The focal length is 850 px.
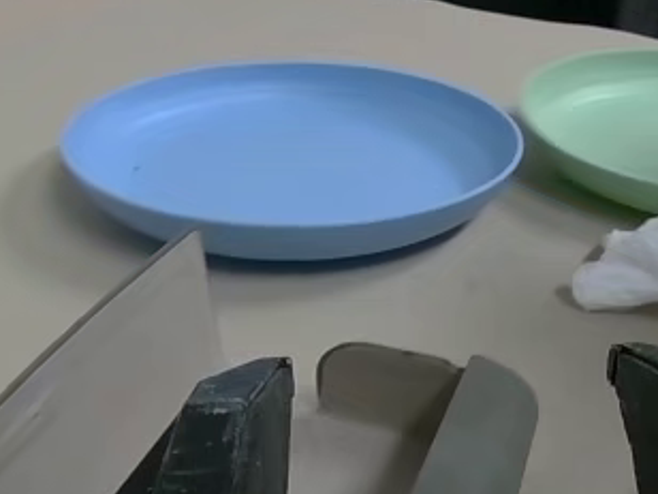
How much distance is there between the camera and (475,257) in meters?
0.317

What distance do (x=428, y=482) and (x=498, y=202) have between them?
217 millimetres

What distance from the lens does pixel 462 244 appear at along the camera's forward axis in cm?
32.7

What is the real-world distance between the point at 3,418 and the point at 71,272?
0.175 m

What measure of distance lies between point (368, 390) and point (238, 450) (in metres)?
0.142

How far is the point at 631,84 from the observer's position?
1.569 feet

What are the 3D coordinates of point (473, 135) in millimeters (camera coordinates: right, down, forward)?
(68, -52, 398)

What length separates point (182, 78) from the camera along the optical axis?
43.0 centimetres

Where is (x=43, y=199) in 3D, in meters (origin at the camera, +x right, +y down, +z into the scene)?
(-0.117, -0.019, 0.354)

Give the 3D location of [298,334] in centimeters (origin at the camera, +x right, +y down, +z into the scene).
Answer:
(-1.0, 2.8, 26.8)

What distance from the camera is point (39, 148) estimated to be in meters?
0.400

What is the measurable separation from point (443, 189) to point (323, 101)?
12.1cm

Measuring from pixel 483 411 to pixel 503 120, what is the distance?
0.755ft

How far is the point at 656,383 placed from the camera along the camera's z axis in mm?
90

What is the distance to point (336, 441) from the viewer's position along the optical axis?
0.214m

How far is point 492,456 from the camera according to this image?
168 millimetres

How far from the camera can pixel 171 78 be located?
0.426m
